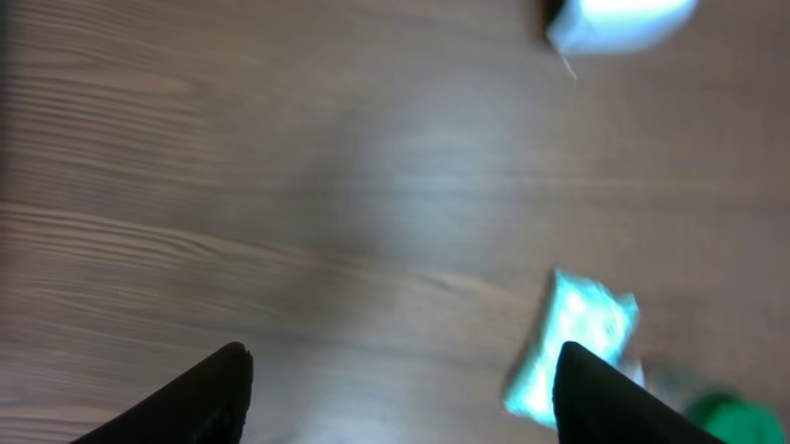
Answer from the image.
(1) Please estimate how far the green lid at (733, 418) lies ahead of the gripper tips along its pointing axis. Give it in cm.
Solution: 12.8
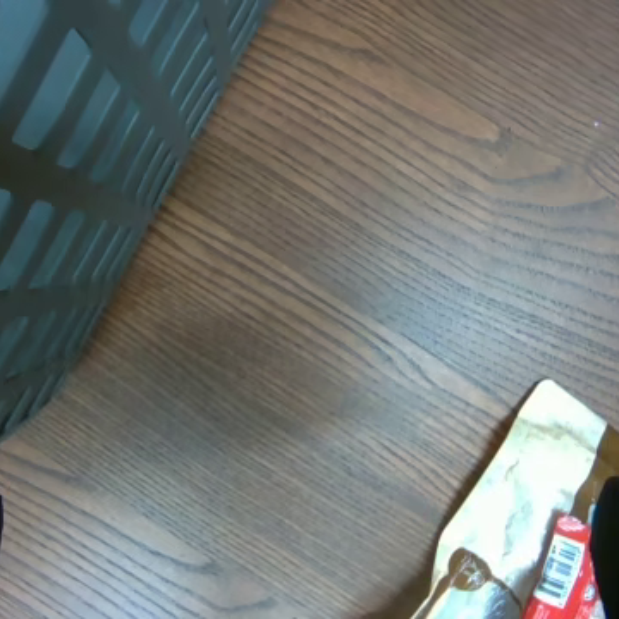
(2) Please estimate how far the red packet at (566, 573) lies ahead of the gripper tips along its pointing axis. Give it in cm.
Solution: 12.2
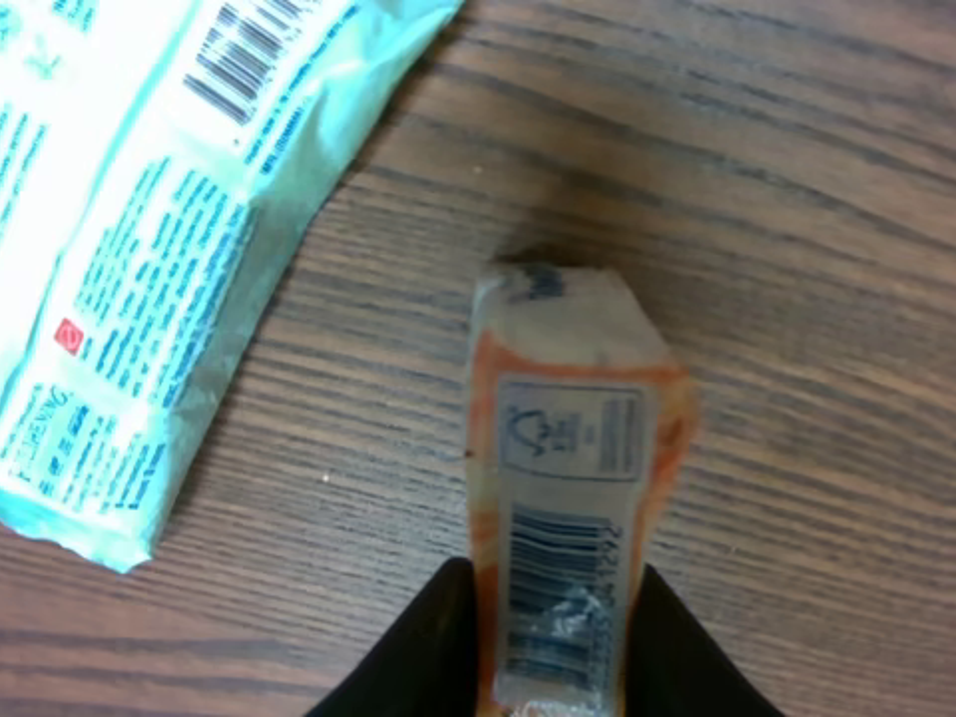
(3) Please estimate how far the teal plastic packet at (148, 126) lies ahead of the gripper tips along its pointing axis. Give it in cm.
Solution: 3.1
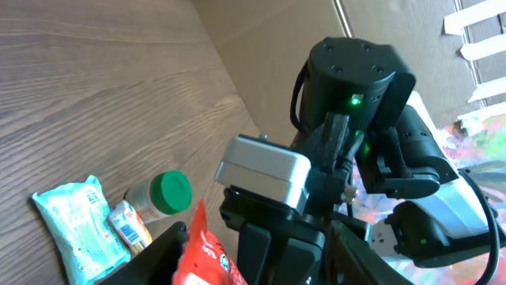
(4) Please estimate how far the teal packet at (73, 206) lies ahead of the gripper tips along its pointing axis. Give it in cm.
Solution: 17.9
